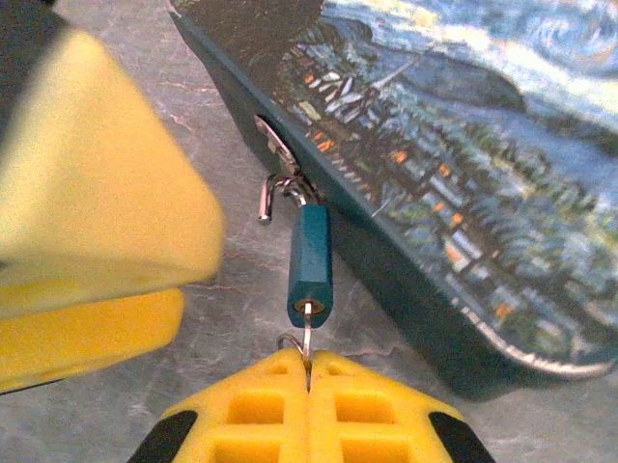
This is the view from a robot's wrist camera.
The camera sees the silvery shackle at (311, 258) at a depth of 9.3 centimeters.
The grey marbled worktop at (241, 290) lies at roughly 15.8 centimeters from the camera.
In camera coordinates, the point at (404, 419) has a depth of 6.3 centimeters.
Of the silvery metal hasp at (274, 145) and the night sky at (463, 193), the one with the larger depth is the silvery metal hasp.
